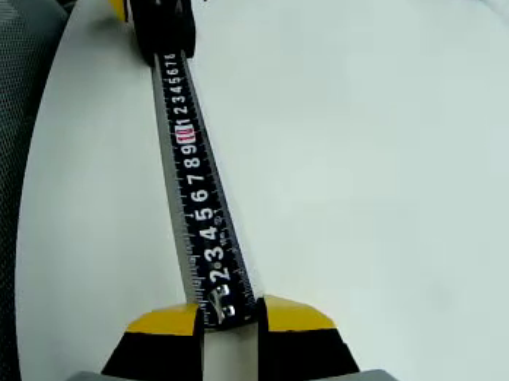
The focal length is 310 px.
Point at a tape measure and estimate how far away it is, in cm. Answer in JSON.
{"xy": [204, 235], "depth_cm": 13.8}
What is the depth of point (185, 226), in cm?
14.2
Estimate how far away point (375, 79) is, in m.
0.210
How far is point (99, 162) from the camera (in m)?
0.178
